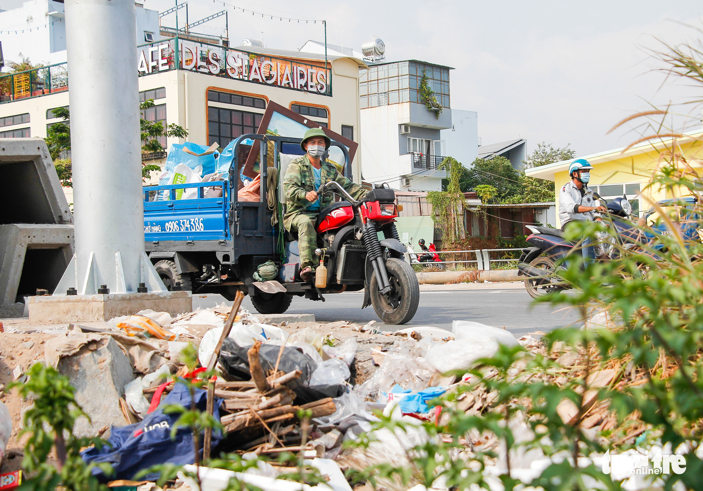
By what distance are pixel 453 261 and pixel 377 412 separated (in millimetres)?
14995

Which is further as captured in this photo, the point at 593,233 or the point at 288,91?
the point at 288,91

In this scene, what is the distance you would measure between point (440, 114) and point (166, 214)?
116 ft

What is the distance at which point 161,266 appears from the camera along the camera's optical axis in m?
8.84

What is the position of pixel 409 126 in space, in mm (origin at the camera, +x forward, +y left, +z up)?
(40531, -3751, 7719)

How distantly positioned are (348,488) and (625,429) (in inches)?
42.4

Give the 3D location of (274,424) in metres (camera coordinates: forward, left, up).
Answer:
(2.86, 0.35, -0.82)

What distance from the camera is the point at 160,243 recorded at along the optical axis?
9000mm

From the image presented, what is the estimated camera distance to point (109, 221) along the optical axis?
567cm

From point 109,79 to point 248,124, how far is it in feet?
70.7

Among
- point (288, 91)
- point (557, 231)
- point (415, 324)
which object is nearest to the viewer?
point (415, 324)

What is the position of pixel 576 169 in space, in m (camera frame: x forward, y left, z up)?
(8.29, -2.98, 1.01)

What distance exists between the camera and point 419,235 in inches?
1136

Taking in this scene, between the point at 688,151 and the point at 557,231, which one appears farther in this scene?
the point at 557,231

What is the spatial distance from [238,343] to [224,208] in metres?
4.62

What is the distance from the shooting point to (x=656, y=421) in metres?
1.34

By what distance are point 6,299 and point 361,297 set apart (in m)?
7.77

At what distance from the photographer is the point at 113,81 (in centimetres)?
573

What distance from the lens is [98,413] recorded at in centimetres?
337

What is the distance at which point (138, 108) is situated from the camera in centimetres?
604

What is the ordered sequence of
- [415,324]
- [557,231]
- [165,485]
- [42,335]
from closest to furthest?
[165,485] < [42,335] < [415,324] < [557,231]

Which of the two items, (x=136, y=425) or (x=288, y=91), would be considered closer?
(x=136, y=425)

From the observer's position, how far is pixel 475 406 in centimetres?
312
